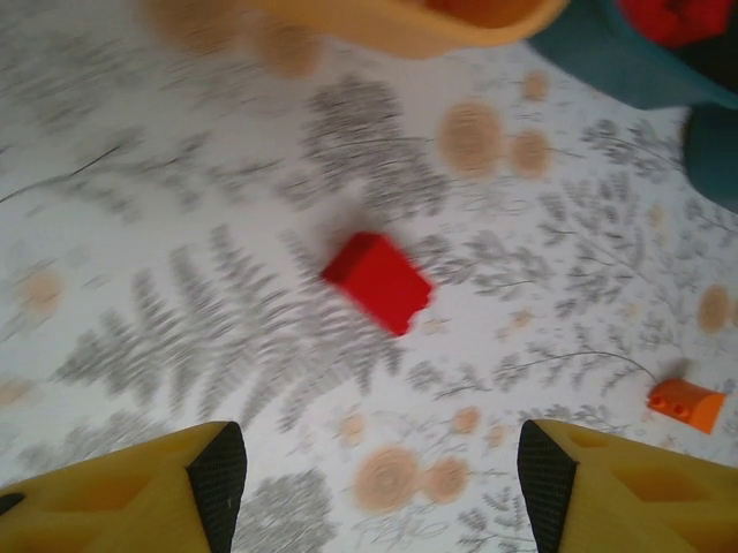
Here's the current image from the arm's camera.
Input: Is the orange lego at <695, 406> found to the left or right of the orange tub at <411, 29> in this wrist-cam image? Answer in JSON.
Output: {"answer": "right"}
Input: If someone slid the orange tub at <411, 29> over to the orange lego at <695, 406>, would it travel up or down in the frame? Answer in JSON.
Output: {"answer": "down"}
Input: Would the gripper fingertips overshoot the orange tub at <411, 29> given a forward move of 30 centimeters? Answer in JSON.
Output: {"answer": true}
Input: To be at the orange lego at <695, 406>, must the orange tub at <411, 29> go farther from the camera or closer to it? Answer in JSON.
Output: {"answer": "farther"}
